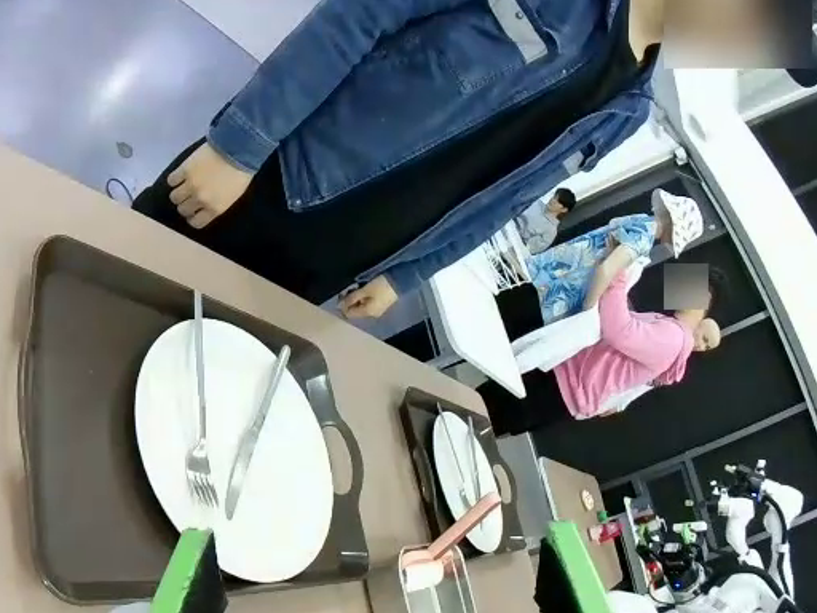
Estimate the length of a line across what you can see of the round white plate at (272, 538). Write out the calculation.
Physical span: about 25.1 cm
Opposite edges: (172, 328), (294, 574)
Span in pixels = sqrt((294 - 172)^2 + (574 - 328)^2) = 275 px
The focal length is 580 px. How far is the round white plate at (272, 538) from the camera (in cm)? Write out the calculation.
Distance from the camera = focal length * physical span / span in pixels = 580 * 25.1 / 275 = 52.9 cm
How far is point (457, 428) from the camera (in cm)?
106.5
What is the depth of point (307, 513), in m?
0.57
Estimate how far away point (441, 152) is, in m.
0.66
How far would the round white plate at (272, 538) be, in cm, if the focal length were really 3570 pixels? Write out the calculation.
Distance from the camera = focal length * physical span / span in pixels = 3570 * 25.1 / 275 = 325.8 cm
